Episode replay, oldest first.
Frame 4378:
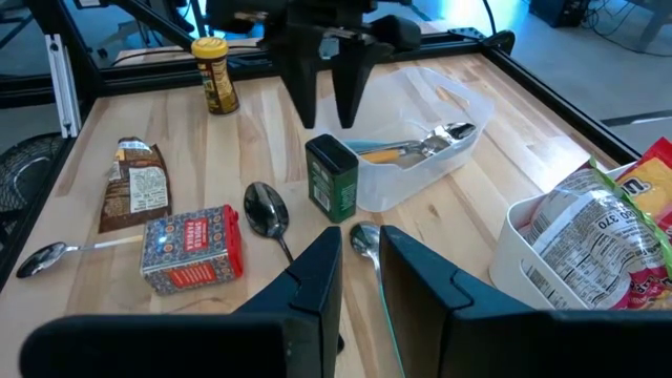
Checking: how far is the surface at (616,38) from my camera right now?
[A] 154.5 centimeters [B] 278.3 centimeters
[B]

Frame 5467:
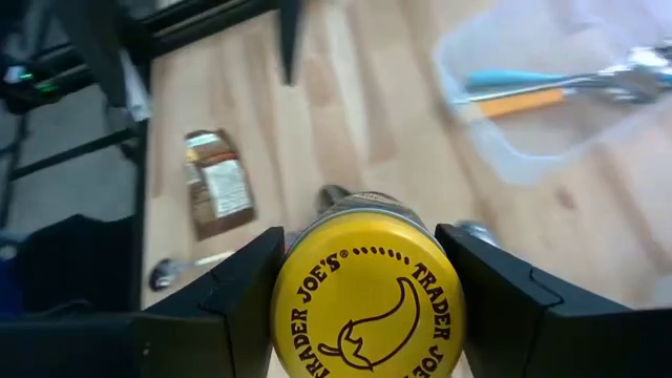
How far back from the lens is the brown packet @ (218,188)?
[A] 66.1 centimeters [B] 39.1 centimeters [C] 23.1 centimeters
[B]

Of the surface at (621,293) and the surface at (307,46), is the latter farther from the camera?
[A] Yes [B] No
[A]

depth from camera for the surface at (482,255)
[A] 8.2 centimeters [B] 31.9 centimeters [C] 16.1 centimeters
[A]

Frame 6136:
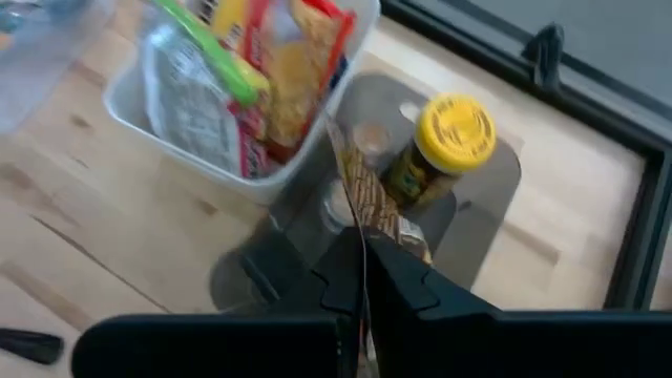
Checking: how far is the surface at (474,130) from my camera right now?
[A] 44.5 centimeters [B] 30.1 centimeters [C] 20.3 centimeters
[C]

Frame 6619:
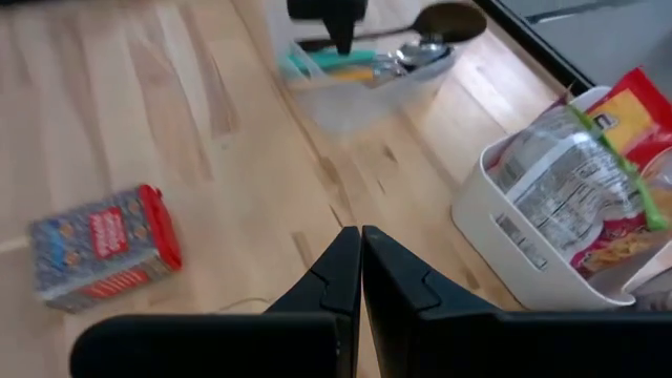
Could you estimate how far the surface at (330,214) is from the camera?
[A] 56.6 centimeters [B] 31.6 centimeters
[B]

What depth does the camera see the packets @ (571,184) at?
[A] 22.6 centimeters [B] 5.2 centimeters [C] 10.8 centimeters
[A]

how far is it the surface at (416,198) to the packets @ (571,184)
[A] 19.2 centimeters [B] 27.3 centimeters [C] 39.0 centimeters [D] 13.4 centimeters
[D]

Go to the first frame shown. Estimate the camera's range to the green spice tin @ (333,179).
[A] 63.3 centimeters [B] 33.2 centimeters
[B]

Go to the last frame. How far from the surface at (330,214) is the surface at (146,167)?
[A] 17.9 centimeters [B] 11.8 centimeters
[A]

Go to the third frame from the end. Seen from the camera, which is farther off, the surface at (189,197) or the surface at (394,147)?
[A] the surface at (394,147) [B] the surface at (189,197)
[B]

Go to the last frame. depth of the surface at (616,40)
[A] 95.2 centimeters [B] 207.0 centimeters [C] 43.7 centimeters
[B]

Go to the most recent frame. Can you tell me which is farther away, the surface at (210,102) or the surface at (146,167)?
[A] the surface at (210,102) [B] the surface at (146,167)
[A]

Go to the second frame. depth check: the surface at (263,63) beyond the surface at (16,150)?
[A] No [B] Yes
[A]

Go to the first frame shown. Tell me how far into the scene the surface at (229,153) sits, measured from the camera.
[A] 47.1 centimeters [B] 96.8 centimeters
[A]

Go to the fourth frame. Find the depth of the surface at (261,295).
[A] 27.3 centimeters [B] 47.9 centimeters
[A]

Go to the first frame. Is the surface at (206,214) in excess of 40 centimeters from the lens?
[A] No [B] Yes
[A]

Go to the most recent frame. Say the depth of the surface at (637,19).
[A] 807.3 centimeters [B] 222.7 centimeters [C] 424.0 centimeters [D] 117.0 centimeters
[B]

